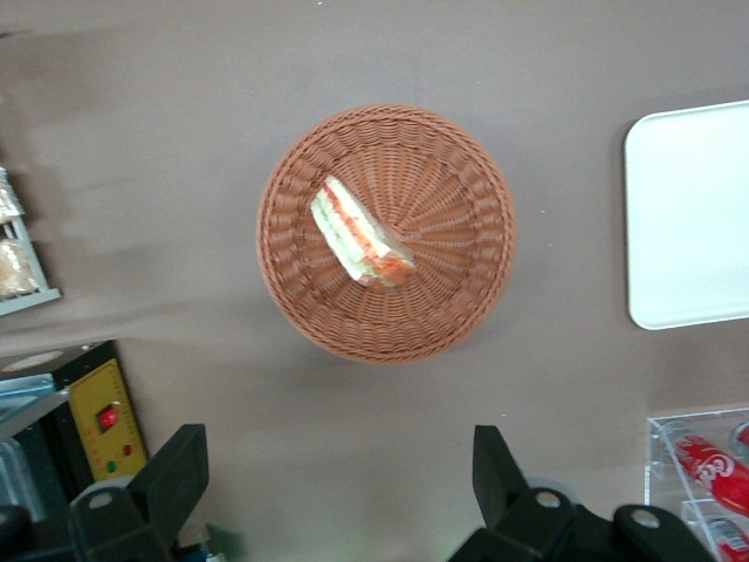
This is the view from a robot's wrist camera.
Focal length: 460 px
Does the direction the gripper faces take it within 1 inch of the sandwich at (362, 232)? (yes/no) no
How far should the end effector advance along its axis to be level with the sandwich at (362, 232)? ~31.3 centimeters
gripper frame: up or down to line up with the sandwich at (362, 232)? up
